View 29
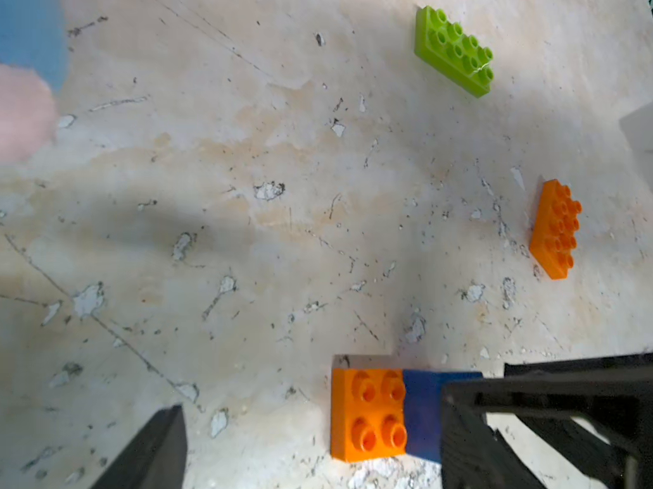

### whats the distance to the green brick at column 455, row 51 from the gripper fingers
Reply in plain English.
The Euclidean distance from the gripper fingertips to the green brick at column 455, row 51 is 233mm.

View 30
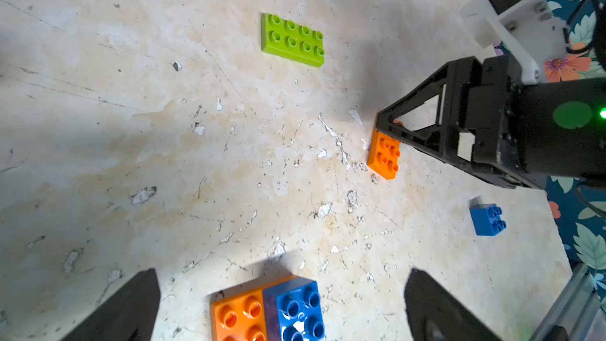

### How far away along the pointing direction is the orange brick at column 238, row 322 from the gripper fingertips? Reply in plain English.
The along-axis distance from the fingertips to the orange brick at column 238, row 322 works out to 35mm.

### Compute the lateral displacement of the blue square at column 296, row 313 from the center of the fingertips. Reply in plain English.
The side offset from the fingertips to the blue square at column 296, row 313 works out to 6mm right.

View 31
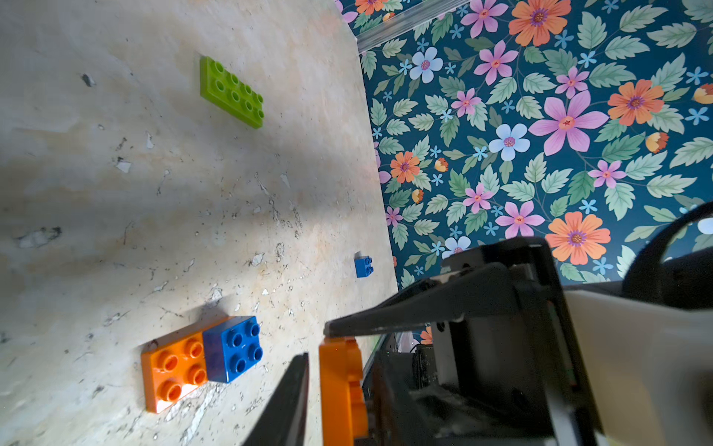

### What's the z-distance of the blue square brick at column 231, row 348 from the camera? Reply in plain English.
From the lens, the blue square brick at column 231, row 348 is about 166mm away.

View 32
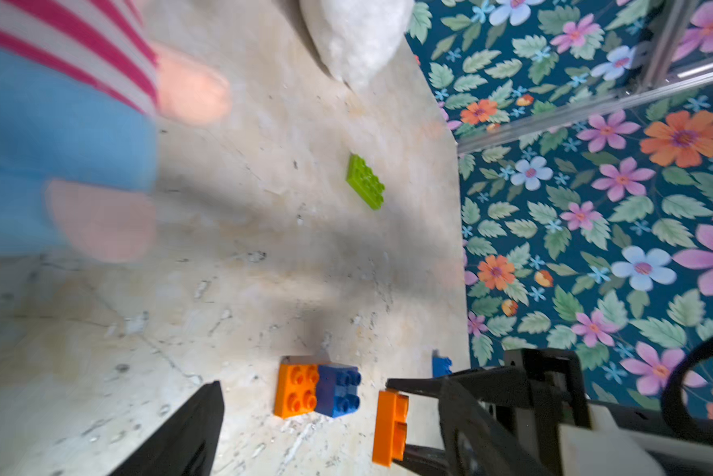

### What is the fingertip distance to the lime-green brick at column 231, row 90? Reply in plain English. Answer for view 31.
The gap between the jaw tips and the lime-green brick at column 231, row 90 is about 237mm.

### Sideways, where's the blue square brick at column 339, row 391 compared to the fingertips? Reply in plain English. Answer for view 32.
To line the gripper up with the blue square brick at column 339, row 391, it needs to move 4mm right.

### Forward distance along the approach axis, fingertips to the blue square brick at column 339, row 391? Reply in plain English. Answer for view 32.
Looking down the gripper's axis, the fingertips are behind the blue square brick at column 339, row 391 by 73mm.

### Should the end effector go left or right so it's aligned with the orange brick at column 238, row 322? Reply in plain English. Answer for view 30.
Relative to the end effector, the orange brick at column 238, row 322 falls on the left.

